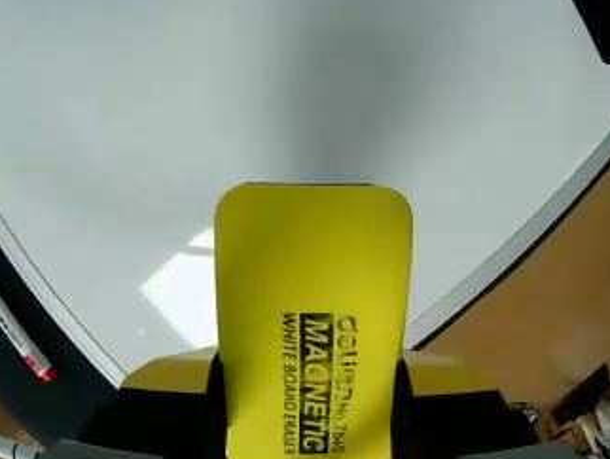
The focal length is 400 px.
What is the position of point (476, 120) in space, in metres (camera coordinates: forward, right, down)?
(0.241, 0.114, -0.070)

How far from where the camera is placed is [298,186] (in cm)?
9.2

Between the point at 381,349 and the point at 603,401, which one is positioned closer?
the point at 381,349

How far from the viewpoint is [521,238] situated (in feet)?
0.865

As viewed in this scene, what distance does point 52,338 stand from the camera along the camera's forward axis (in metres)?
0.255

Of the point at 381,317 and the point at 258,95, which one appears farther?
the point at 258,95

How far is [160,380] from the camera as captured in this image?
85 millimetres

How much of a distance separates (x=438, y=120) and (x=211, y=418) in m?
0.221

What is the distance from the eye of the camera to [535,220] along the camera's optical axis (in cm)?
26.2

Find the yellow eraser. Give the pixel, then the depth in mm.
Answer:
(313, 289), 89 mm

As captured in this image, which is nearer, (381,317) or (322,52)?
(381,317)

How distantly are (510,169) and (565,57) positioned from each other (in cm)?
10.3

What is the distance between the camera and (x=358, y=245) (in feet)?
0.302

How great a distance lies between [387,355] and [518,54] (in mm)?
243

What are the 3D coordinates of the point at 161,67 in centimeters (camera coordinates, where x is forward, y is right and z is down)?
(21.9, -8.8, -9.7)

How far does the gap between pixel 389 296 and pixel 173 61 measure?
7.82 inches

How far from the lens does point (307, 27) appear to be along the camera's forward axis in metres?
0.220

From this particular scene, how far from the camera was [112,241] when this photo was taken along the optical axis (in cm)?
23.9
